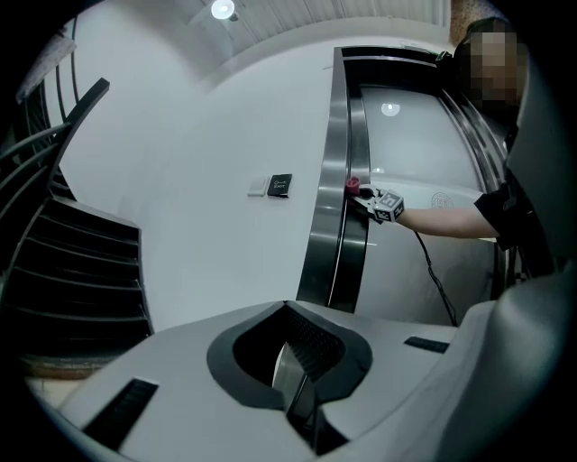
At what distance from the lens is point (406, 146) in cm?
51.5

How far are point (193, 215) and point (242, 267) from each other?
1.599 feet

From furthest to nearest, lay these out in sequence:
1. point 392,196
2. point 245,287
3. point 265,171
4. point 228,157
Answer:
point 228,157 → point 265,171 → point 245,287 → point 392,196

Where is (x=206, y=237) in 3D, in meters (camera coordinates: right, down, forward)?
(-0.392, 0.055, 0.590)

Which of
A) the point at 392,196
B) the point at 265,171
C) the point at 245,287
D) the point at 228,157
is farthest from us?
the point at 228,157

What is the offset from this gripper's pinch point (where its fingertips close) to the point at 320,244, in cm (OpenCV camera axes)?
(7.7, -0.4, 24.2)

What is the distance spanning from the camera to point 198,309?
49.7cm

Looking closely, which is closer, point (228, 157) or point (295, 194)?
point (295, 194)

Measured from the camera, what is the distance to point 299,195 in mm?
456

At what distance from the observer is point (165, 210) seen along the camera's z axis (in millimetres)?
872

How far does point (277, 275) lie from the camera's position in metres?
0.406

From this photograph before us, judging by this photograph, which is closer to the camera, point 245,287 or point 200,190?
point 245,287

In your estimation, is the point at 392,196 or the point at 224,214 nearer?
the point at 392,196

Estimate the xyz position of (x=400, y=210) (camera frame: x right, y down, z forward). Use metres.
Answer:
(0.354, -0.049, 0.357)

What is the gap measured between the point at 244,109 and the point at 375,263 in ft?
4.246

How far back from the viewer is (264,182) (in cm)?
52.3

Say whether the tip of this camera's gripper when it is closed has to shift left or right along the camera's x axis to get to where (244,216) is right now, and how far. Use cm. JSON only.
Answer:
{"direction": "left", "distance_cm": 18.1}

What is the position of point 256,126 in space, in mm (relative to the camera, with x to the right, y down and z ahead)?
(-188, -588, 689)

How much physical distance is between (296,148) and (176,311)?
104.8 cm

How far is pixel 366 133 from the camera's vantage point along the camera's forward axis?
0.599m

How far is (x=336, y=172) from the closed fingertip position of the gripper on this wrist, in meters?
0.377

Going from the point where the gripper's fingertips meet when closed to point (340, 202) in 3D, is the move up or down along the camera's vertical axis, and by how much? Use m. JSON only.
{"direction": "up", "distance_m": 0.119}

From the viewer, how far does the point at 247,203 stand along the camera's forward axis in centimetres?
53.8

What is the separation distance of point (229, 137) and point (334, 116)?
0.661m

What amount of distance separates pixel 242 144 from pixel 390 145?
0.808 meters

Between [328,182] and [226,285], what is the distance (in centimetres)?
51.0

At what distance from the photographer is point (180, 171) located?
2.887 feet
